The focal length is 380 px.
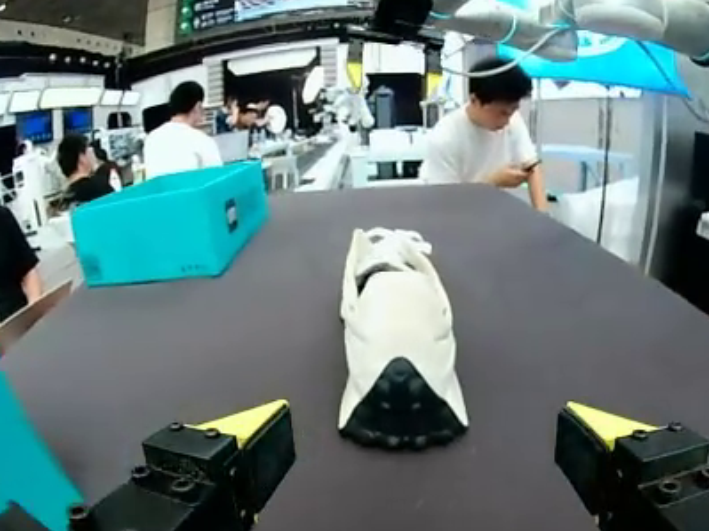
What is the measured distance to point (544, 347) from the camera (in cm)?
32.3

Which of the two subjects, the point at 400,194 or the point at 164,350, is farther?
the point at 400,194

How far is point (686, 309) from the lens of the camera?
333 mm

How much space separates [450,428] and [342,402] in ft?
0.315

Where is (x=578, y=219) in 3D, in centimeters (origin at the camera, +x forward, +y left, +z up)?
(203.4, -138.3, 29.6)

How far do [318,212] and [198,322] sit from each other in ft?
1.718

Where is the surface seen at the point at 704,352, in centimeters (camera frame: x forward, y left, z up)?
(25.4, -35.5, -9.4)

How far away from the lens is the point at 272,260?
2.029 feet

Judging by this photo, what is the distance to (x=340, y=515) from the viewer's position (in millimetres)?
191

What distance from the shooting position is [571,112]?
138.99 inches

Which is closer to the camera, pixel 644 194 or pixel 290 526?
pixel 290 526

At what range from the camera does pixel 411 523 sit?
0.594ft

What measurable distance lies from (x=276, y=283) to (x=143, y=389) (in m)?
0.253

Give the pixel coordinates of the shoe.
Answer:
(398, 331)

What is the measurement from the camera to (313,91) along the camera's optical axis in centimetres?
647.6

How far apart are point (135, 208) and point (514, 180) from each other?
1.246 metres

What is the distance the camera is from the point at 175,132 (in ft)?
5.103

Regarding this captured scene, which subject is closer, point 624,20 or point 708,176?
point 624,20
